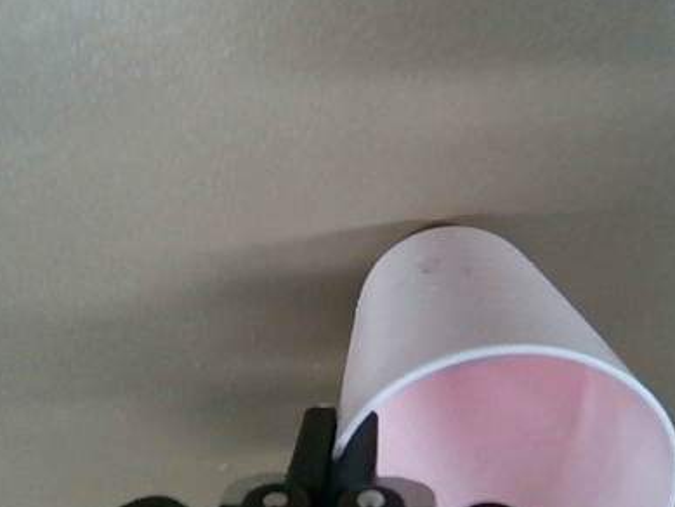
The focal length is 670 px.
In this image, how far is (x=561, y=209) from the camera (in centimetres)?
21.1

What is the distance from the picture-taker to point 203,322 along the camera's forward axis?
0.23m

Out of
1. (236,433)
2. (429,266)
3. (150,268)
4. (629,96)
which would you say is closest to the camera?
(429,266)

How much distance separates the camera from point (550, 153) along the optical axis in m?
0.20

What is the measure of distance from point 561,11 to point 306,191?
93 millimetres

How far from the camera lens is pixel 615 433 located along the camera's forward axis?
15.4 cm

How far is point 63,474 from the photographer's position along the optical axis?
25.1 cm

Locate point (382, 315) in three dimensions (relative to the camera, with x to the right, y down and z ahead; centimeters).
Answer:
(1.1, 1.5, 16.3)

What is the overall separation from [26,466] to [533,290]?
19.4cm

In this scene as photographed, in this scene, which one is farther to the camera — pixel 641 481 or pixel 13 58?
pixel 13 58

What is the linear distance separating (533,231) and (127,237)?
0.424 feet

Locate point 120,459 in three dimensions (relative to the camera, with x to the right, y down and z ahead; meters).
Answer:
(-0.077, 0.073, 0.249)

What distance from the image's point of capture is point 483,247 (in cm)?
19.0

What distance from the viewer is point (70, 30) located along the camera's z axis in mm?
192

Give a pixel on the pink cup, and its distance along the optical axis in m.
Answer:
(498,381), 0.202 m

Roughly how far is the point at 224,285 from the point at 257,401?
0.149ft

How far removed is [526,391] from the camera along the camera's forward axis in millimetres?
192

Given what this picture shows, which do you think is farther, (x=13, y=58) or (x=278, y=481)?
(x=13, y=58)
